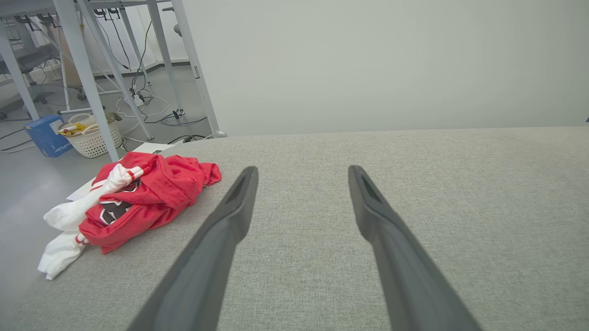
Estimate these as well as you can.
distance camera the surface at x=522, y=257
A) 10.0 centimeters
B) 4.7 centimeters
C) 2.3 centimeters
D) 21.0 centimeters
D)
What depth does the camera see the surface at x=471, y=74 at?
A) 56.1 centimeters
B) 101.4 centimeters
A)
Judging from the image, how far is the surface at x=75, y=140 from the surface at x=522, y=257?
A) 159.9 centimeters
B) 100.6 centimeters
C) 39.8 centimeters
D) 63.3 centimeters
A)
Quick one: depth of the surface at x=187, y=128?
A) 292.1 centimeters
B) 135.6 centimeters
B)
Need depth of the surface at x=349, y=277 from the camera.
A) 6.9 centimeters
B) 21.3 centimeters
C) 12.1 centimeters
B)
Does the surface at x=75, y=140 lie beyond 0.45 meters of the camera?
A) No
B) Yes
B)
